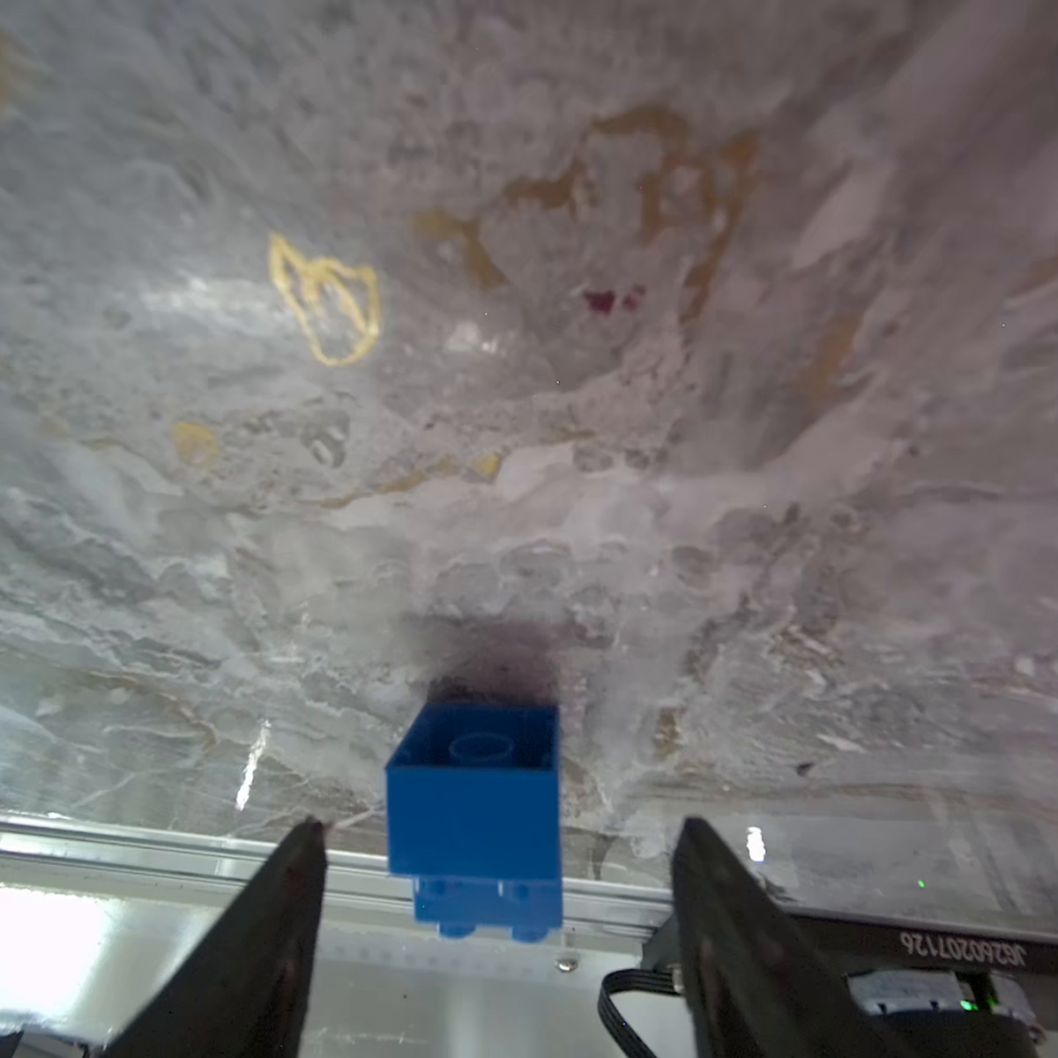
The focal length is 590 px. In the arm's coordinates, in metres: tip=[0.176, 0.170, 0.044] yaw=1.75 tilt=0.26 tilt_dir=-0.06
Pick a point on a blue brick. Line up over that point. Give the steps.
Blue brick: pixel (473, 807)
Where the gripper would land: (499, 777)
Offset right in the picture ~ -0.004 m
Offset up in the picture ~ -0.006 m
Picture right, in the arm's axes = (cos(yaw), sin(yaw)) = (cos(1.75), sin(1.75)) = (-0.178, 0.984)
Picture up, in the arm's axes = (-sin(yaw), cos(yaw)) = (-0.984, -0.178)
Move = offset right * picture right + offset up * picture up = -0.004 * (-0.178, 0.984) + (-0.006) * (-0.984, -0.178) = (0.007, -0.003) m
Goal = tip + move = (0.176, 0.170) + (0.007, -0.003) = (0.183, 0.167) m
Length of the move = sqrt(0.007**2 + (-0.003)**2) = 0.008 m
Lined up already (within 0.02 m)? 0.008 < 0.02, so yes
